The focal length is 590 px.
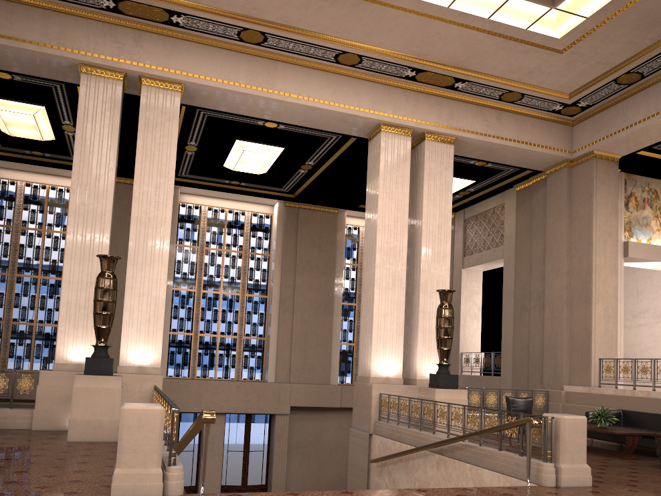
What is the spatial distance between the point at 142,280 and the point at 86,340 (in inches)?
55.0

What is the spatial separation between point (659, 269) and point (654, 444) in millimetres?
7481

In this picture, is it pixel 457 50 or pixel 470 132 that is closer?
pixel 457 50

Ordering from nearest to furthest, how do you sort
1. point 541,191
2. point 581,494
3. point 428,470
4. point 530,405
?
point 581,494
point 428,470
point 530,405
point 541,191

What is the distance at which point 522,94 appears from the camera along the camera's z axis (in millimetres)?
13010

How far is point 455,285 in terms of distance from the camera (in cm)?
1849

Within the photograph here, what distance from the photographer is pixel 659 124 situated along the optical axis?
12.0 metres

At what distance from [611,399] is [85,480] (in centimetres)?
1006

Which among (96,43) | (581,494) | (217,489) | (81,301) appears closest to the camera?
(581,494)

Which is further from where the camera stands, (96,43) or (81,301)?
(96,43)

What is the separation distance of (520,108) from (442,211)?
10.2 feet

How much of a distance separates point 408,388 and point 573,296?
15.6ft

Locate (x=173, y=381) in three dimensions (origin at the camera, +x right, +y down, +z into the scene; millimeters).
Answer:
(-4445, 3760, 16403)

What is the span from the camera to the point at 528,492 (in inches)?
241

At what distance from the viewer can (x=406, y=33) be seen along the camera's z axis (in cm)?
1115

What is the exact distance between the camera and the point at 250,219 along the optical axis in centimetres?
1900

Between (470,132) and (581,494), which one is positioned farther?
(470,132)

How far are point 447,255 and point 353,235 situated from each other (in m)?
7.64

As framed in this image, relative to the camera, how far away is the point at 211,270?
18.3m

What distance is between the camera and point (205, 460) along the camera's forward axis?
211 inches

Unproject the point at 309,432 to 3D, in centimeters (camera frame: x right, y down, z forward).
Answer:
(-67, 579, 1803)

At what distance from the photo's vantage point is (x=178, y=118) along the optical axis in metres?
11.3

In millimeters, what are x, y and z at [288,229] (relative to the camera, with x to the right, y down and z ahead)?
(-1333, -570, 18694)
